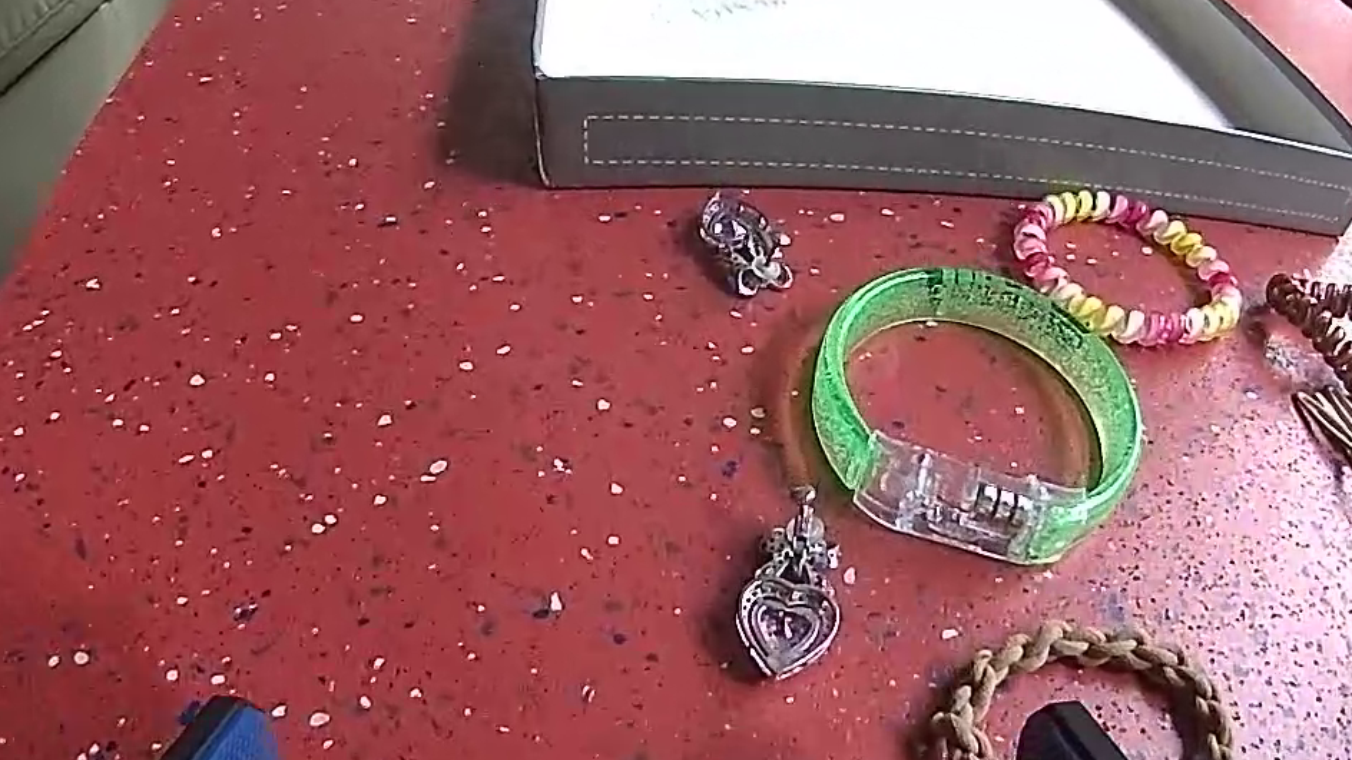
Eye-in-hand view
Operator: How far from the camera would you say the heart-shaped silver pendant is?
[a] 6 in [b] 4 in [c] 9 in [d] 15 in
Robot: a
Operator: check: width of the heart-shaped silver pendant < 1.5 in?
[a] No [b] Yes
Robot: b
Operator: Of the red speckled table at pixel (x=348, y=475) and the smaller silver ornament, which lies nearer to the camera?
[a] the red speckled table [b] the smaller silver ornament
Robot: a
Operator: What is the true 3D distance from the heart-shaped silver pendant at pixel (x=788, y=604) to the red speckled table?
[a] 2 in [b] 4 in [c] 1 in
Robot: b
